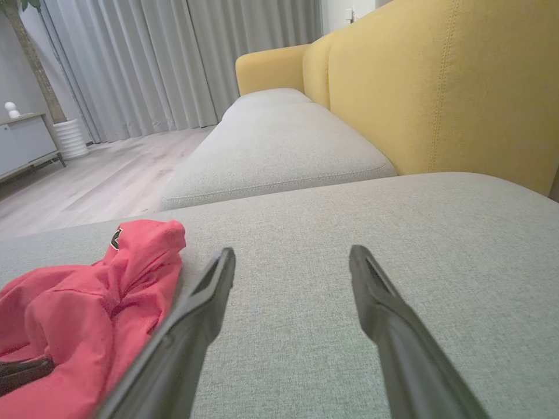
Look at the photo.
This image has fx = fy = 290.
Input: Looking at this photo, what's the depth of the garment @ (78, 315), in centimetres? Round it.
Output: 19
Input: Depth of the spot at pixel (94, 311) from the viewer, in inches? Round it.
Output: 8
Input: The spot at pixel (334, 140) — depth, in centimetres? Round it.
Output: 77
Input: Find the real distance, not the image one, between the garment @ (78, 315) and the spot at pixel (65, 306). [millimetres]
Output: 11
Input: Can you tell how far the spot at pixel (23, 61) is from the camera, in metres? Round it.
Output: 2.88
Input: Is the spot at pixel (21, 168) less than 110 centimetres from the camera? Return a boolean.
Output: False
